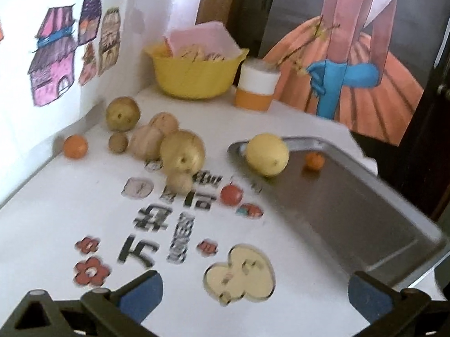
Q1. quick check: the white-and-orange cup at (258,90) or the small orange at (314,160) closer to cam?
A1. the small orange

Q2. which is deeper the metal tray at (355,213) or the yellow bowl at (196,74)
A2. the yellow bowl

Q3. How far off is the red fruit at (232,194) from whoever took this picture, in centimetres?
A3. 31.2 centimetres

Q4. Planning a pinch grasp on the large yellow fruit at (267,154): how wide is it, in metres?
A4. 0.054 metres

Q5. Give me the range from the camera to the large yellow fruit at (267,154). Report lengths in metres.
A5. 0.356 metres

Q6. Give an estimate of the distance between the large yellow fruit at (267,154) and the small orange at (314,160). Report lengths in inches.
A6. 3.7 inches

